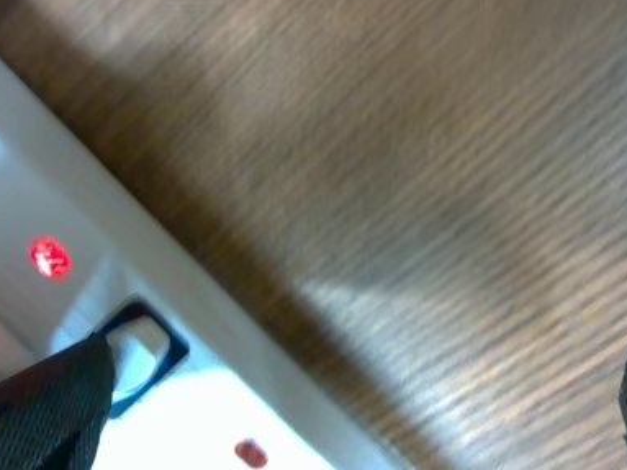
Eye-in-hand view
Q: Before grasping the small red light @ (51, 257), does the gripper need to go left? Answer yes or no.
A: yes
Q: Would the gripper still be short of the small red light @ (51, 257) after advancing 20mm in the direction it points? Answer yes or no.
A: no
